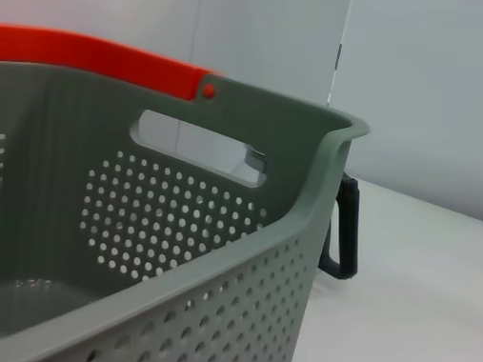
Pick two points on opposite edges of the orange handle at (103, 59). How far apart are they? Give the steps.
Physical span ≈ 2.4 cm
Opposite edges: (101, 74), (108, 40)
Span in the image = √((108 - 101)² + (74 - 40)²) = 35 px
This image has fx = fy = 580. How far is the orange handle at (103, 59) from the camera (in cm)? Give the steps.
Distance from the camera = focal length · physical span / span in the image = 580 · 2.4 / 35 = 39.8 cm
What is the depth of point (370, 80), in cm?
93.0
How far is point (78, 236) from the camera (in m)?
0.424
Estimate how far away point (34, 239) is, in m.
0.422
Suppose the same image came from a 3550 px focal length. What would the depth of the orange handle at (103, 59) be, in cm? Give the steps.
Distance from the camera = focal length · physical span / span in the image = 3550 · 2.4 / 35 = 243.4 cm
